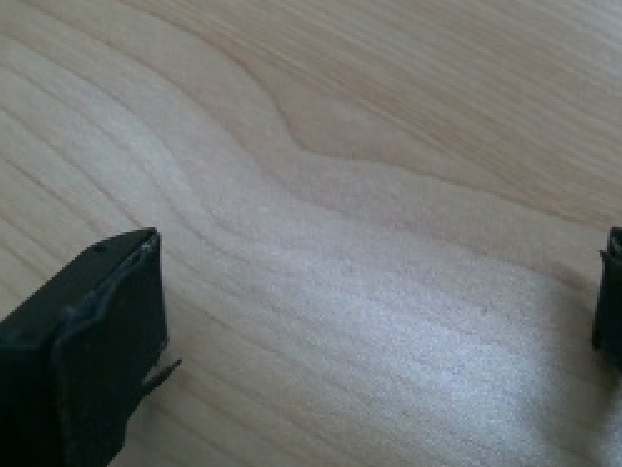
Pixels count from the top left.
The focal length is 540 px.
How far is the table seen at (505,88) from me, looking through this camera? 4.9 in
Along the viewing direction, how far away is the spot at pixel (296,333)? 4.2 in
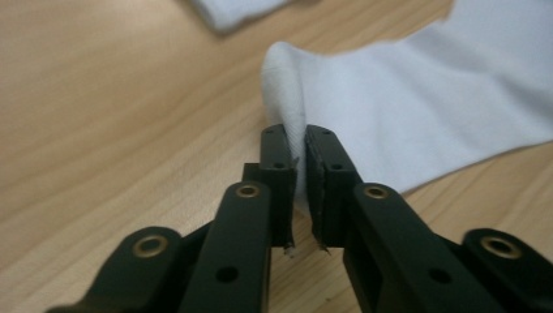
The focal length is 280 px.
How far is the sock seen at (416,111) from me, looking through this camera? 5.9 in
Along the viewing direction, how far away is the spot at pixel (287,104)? 4.5 in
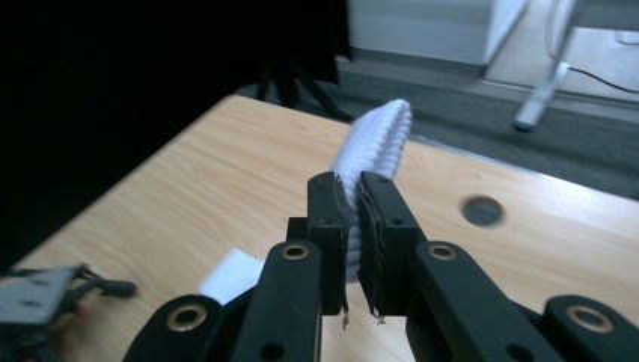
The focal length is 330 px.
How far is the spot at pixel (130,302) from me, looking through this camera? 16.5 in
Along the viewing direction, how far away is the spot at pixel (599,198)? 15.1 in
